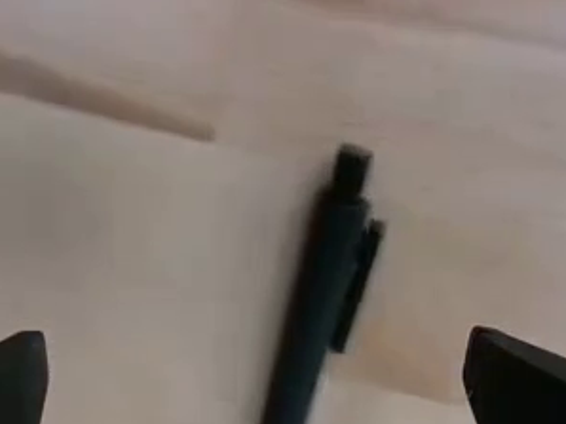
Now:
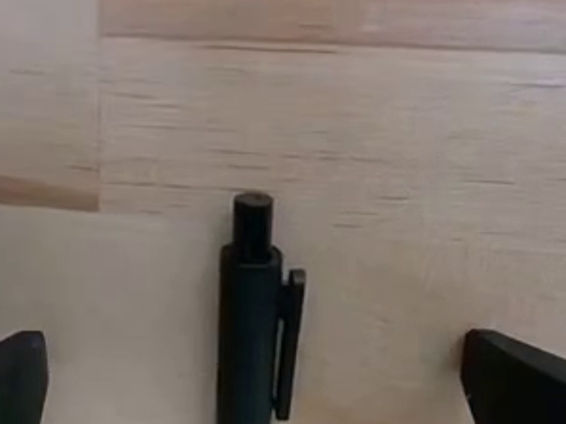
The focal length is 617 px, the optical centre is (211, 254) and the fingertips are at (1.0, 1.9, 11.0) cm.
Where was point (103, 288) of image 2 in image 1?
[201, 210]
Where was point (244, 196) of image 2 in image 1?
[348, 147]
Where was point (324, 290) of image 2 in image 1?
[399, 239]
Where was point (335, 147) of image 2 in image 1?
[435, 115]
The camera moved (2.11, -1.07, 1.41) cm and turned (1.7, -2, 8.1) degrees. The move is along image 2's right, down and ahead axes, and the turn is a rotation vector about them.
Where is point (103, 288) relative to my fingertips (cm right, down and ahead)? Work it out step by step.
In image 1: (201, 210)
Lens distortion: small
With the camera's turn undone = (201, 210) rotated by (-1.7, 2, -8.1) degrees = (218, 229)
Parallax in x = 218 - 103 = 115 px
Pixels from centre = 218 - 211 = 7 px
Depth = (focal length × move right - pixels from centre × move ahead) / parallax = (617 × 2.11 - 7 × 1.41) / 115 = (1301.87 - 9.87) / 115 = 1292 / 115 = 11.2 cm
Right of the camera = (x - centre x) × depth / focal length = (103 - 211) × 11.2 / 617 = -2.0 cm
Down from the camera = (y - centre y) × depth / focal length = (288 - 254) × 11.2 / 617 = 0.6 cm
Offset = (right, down, depth) - fingertips = (-2.0, 0.6, 11.2) - (1.0, 1.9, 11.0) = (-3.0, -1.3, 0.2) cm
Would the fingertips close on that exact spot? maybe
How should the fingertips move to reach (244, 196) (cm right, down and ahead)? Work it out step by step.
In image 1: (348, 147)
Lens distortion: small
With the camera's turn undone = (348, 147) rotated by (-1.7, 2, -8.1) degrees = (355, 145)
Parallax in x = 355 - 244 = 111 px
Pixels from centre = 355 - 211 = 144 px
Depth = (focal length × move right - pixels from centre × move ahead) / parallax = (617 × 2.11 - 144 × 1.41) / 111 = (1301.87 - 203.04) / 111 = 1098.83 / 111 = 9.9 cm
Right of the camera = (x - centre x) × depth / focal length = (244 - 211) × 9.9 / 617 = 0.5 cm
Down from the camera = (y - centre y) × depth / focal length = (196 - 254) × 9.9 / 617 = -0.9 cm
Offset = (right, down, depth) - fingertips = (0.5, -0.9, 9.9) - (1.0, 1.9, 11.0) = (-0.5, -2.8, -1.1) cm
Would the fingertips close on that exact spot? no
